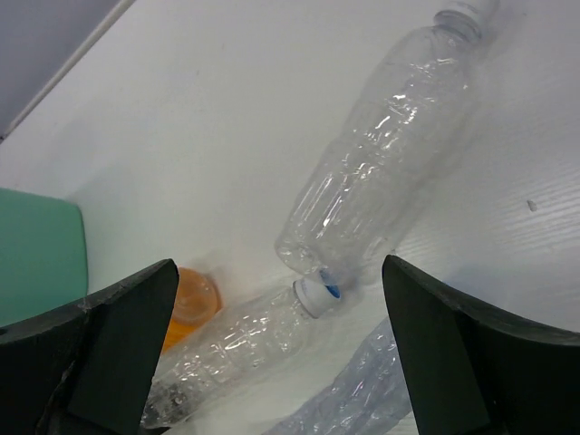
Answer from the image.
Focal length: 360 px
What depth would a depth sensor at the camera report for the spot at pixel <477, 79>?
It's roughly 24.9 centimeters from the lens.

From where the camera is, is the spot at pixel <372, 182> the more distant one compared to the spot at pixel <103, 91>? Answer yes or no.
No.

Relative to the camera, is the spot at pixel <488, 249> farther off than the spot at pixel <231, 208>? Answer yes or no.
No.

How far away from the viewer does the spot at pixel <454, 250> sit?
24.3 centimeters from the camera.

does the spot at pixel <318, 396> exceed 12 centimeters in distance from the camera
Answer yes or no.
Yes.

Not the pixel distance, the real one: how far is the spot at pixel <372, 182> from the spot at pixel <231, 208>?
15.1 centimeters

